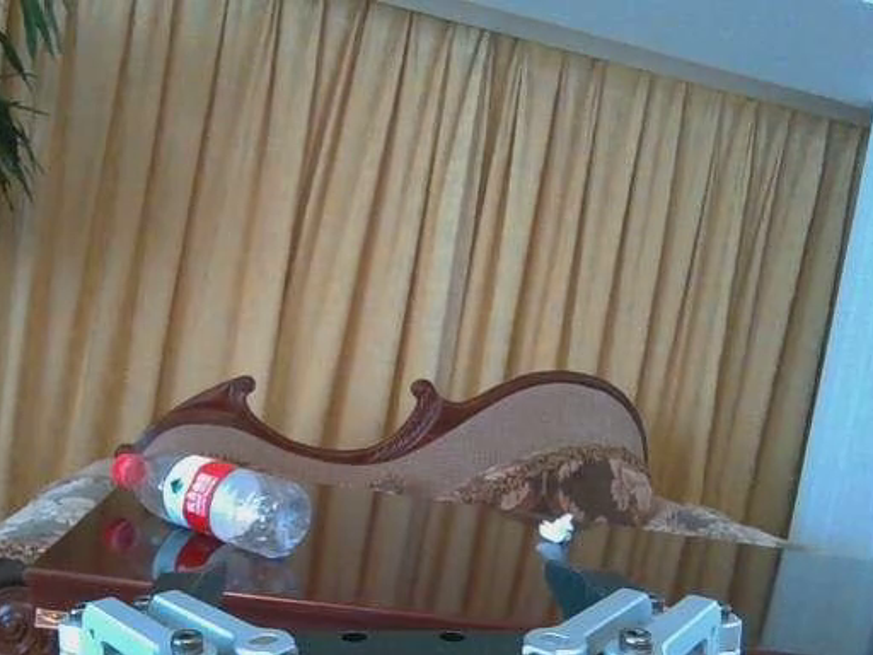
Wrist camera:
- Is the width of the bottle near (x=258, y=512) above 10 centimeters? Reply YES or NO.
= NO
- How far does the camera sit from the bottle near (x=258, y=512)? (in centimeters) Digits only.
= 53.8
